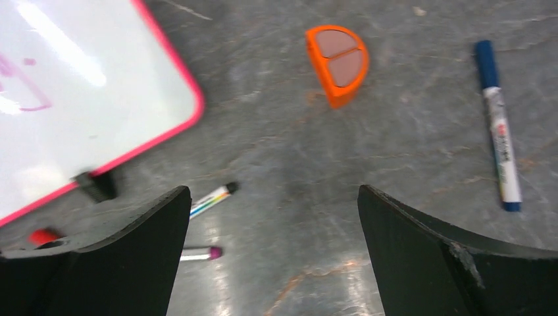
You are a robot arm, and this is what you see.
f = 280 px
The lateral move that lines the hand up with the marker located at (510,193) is 18 cm right.
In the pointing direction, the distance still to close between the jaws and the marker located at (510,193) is 4 cm.
